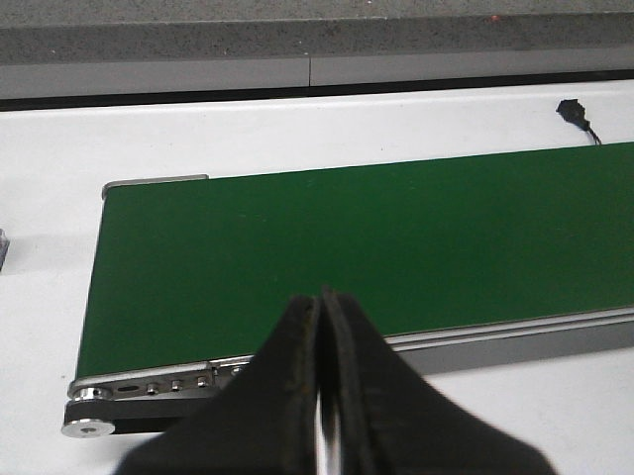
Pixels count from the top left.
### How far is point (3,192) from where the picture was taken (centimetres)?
45.5 centimetres

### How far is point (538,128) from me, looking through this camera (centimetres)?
53.7 centimetres

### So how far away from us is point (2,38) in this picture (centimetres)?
46.4 centimetres

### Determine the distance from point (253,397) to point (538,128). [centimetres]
54.4 centimetres

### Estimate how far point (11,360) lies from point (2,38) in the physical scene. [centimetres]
30.5 centimetres

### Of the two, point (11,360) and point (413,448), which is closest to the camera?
point (413,448)

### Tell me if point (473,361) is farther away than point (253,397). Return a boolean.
true

